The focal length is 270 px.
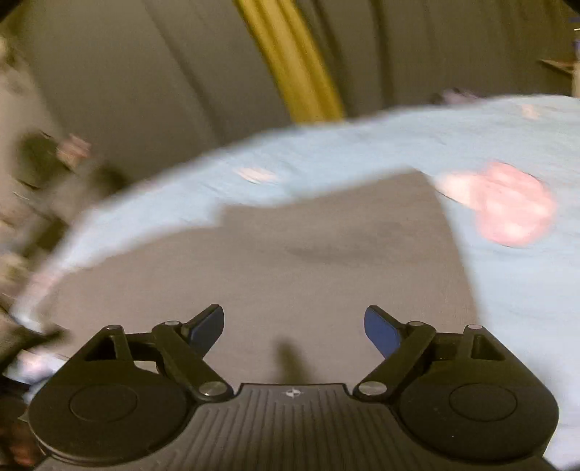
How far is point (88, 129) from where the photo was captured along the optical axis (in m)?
1.25

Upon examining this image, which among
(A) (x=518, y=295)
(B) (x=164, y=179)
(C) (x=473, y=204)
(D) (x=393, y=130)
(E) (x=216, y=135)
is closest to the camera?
(A) (x=518, y=295)

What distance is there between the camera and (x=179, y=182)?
1.843 feet

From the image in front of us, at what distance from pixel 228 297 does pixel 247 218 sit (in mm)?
112

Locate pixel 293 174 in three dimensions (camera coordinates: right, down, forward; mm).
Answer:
(-3, -111, 395)

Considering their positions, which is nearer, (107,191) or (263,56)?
(263,56)

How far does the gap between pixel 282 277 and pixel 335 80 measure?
1.05m

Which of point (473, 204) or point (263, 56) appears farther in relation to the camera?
point (263, 56)

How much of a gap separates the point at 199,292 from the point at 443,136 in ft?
1.31

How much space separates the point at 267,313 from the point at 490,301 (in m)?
0.19

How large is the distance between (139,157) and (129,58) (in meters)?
0.63

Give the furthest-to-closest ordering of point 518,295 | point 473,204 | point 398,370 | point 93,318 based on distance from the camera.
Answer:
point 93,318
point 473,204
point 518,295
point 398,370

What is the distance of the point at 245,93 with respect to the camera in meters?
1.02

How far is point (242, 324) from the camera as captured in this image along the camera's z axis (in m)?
0.21

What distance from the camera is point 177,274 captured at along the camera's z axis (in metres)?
0.29

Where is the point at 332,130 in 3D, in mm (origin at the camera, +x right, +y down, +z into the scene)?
(72, -231, 488)

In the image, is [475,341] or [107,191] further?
[107,191]

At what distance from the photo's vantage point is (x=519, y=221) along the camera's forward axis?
20.3 centimetres

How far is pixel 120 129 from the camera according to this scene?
1.23m

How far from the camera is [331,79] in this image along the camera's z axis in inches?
36.11

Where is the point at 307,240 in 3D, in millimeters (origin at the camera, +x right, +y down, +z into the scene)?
(11, -8, 253)

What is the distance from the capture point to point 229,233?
310mm

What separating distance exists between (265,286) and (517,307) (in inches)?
8.62
